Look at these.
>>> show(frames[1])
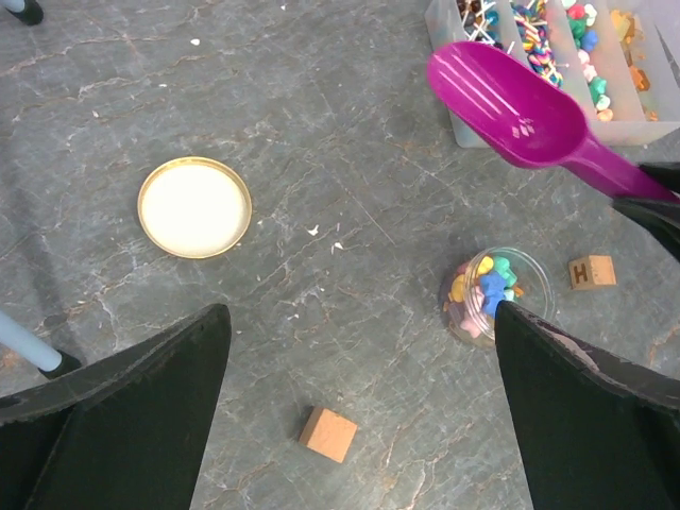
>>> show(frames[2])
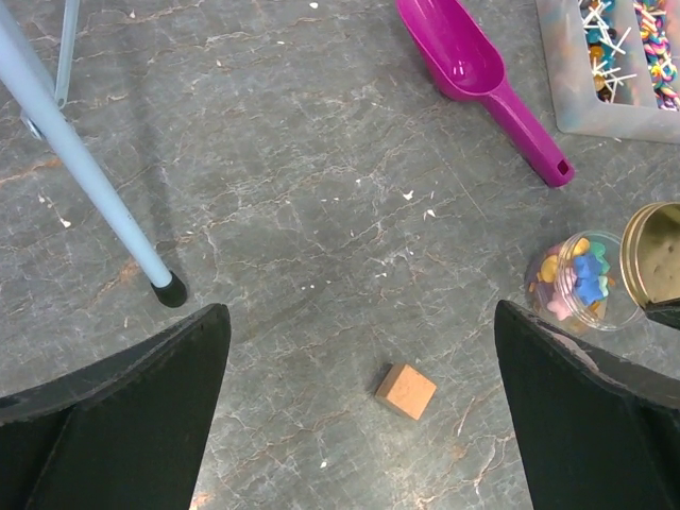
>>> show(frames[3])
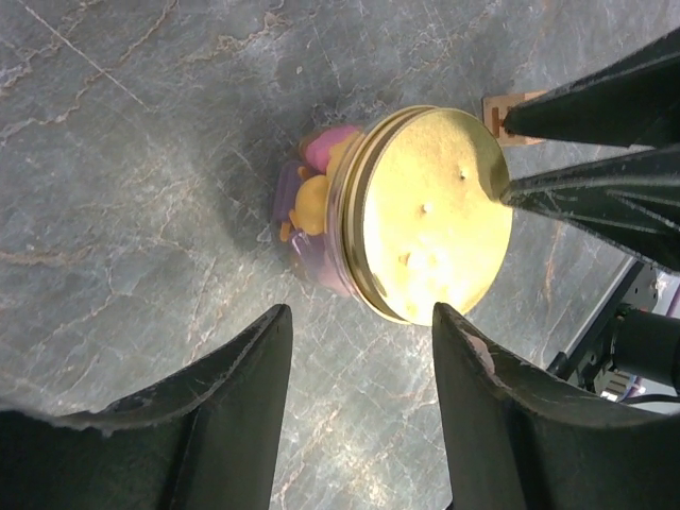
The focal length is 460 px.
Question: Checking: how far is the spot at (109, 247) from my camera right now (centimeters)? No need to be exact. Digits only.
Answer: 17

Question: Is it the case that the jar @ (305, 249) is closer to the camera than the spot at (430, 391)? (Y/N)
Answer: Y

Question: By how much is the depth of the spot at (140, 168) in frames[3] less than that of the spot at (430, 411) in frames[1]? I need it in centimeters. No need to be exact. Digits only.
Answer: 22

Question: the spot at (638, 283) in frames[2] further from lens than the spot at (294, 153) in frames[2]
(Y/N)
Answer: N

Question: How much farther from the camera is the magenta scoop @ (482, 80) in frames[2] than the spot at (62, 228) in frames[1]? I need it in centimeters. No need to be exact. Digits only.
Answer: 7

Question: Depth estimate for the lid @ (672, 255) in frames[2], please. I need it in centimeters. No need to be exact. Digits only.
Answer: 30

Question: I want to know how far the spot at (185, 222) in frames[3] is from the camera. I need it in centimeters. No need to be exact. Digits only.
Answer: 19

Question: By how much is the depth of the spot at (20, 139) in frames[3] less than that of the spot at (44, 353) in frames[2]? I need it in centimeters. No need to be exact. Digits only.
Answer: 17

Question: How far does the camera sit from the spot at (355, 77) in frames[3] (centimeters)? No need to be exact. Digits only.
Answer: 22

